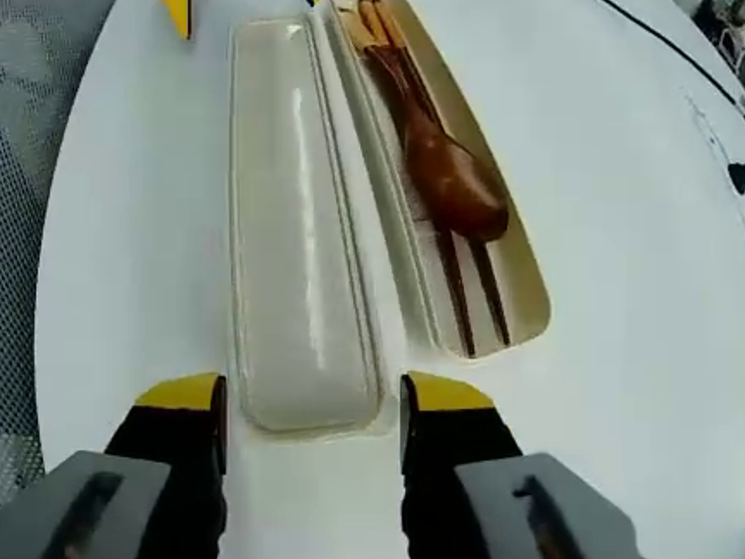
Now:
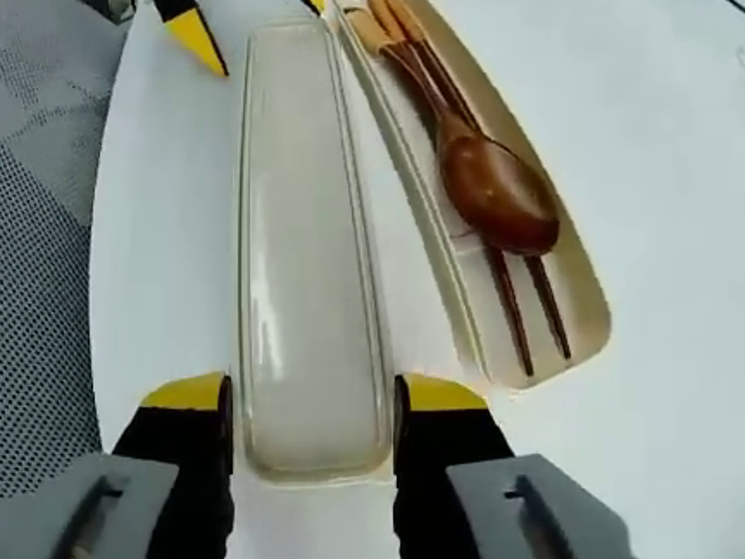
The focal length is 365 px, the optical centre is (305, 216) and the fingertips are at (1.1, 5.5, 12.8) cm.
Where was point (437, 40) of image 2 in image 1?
[416, 50]
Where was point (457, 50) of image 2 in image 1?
[434, 62]
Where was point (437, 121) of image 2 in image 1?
[407, 119]
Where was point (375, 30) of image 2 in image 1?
[361, 30]
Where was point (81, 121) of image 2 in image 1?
[58, 70]
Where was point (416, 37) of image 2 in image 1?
[398, 43]
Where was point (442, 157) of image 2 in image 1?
[408, 150]
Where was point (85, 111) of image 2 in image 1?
[60, 64]
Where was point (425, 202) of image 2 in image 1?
[391, 187]
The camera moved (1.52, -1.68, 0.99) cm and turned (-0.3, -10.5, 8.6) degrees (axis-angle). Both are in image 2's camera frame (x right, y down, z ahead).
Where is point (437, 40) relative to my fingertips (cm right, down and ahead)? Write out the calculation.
Same point in image 1: (416, 50)
Lens distortion: too large to triangulate
Estimated depth ≈ 17.3 cm
Right of the camera ≈ 7.2 cm
Down from the camera ≈ -9.6 cm
Offset = (right, down, depth) - fingertips = (7.2, -9.6, 17.3) - (1.1, 5.5, 12.8) = (6.1, -15.1, 4.5) cm
Between the fingers? no
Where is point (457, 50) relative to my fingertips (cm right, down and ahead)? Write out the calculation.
Same point in image 1: (434, 62)
Lens distortion: too large to triangulate
Estimated depth ≈ 15.9 cm
Right of the camera ≈ 7.7 cm
Down from the camera ≈ -8.4 cm
Offset = (right, down, depth) - fingertips = (7.7, -8.4, 15.9) - (1.1, 5.5, 12.8) = (6.6, -13.9, 3.1) cm
Between the fingers? no
